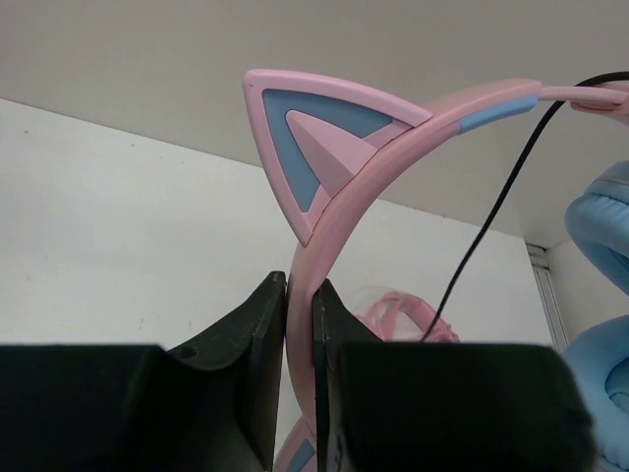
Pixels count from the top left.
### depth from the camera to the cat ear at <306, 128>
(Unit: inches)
4.0 inches

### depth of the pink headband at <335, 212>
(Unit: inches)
4.4 inches

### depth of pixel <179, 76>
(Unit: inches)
21.7 inches

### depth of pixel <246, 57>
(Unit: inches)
20.5 inches

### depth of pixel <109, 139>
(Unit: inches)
25.0 inches

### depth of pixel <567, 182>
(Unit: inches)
28.9 inches

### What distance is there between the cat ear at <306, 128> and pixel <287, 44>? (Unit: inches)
18.1 inches

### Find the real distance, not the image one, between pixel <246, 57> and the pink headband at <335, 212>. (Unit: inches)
19.0 inches

